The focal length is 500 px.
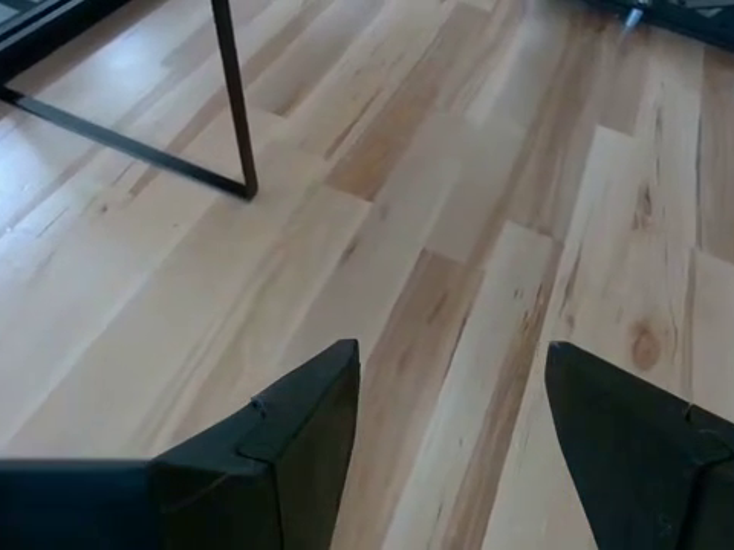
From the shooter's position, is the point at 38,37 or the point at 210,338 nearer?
the point at 210,338

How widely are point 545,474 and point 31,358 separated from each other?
0.879 feet

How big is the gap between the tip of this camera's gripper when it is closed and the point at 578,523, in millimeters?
183

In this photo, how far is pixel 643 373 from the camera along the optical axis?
28.0cm

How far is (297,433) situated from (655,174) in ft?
1.329

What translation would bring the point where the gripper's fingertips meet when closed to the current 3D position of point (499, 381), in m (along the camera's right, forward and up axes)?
(0.053, 0.165, -0.040)

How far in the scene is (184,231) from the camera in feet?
1.034

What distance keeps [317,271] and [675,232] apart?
0.856 ft

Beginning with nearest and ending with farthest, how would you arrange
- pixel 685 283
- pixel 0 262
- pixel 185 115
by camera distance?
pixel 0 262 → pixel 685 283 → pixel 185 115

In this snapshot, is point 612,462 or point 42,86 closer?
point 612,462

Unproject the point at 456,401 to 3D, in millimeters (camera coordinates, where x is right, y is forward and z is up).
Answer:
(49, 265, -69)

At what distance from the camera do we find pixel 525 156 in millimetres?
376

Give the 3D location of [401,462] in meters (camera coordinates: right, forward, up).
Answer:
(0.018, 0.246, -0.094)

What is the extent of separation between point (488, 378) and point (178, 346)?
17.0 cm

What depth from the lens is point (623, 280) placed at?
1.038 feet

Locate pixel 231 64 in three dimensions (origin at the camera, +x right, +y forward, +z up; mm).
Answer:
(-65, 250, 103)

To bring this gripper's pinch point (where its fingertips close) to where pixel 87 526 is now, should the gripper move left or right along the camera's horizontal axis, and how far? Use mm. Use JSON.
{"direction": "left", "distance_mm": 41}

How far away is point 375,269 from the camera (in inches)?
12.17

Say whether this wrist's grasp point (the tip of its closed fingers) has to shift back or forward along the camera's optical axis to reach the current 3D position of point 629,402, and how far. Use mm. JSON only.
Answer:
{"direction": "back", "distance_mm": 36}

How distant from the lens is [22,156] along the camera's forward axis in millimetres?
339

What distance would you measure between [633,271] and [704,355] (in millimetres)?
69

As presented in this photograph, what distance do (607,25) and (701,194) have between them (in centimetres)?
23.7

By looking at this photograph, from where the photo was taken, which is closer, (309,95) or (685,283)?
(685,283)

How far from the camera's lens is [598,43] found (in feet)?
1.553

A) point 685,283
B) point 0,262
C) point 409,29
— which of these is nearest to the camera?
point 0,262

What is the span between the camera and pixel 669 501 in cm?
6.1

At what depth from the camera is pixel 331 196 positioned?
0.339m
